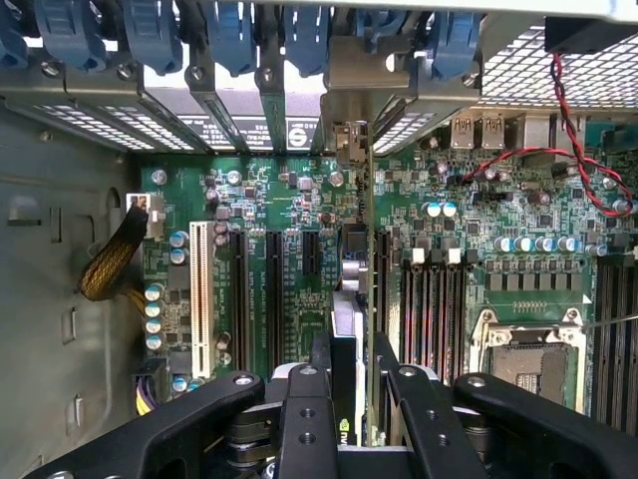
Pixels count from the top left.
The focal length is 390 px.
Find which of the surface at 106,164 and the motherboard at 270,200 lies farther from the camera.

motherboard at 270,200

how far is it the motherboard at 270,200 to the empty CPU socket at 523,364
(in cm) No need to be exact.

18

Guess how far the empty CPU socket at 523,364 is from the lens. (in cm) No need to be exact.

24

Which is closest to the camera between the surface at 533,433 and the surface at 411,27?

surface at 533,433

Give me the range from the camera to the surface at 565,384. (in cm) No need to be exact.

25

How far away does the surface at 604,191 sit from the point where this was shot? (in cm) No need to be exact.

24

